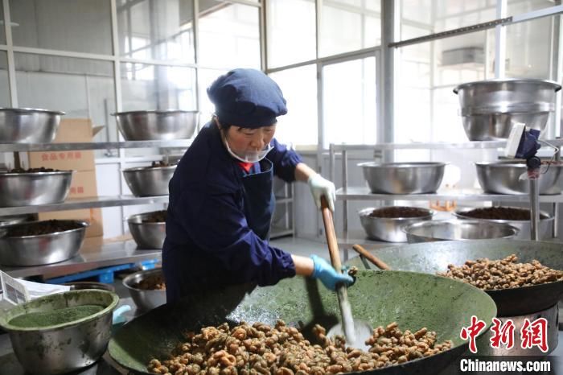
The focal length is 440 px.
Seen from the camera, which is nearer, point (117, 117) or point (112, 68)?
point (117, 117)

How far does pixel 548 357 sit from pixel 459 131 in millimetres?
5351

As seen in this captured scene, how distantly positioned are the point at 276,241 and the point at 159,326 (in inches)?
208

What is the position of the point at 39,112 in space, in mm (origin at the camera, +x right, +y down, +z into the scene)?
(-1559, -483, 2848)

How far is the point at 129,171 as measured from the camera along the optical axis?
3.42m

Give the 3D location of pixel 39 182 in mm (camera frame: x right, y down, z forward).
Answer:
(-1599, -34, 2920)

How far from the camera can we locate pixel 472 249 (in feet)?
5.91

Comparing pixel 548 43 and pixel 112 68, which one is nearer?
pixel 548 43

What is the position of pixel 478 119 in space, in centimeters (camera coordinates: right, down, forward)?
(124, -43, 279)

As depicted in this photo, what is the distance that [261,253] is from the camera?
136 cm

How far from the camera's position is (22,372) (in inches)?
47.6

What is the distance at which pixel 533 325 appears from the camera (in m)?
1.35

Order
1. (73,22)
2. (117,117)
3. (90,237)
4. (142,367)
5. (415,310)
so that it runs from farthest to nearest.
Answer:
(73,22) → (90,237) → (117,117) → (415,310) → (142,367)

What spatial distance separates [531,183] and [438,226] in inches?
22.9

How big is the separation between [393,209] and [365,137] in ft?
7.50

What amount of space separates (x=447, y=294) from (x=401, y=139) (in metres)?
4.37

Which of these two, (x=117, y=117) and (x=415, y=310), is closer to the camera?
(x=415, y=310)

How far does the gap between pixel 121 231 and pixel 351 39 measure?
3881mm

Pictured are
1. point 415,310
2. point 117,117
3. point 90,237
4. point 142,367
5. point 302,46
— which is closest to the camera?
point 142,367

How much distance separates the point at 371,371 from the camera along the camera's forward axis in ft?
2.79

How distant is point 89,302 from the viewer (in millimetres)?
1328

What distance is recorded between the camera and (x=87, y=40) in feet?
17.6

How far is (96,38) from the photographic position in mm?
5434
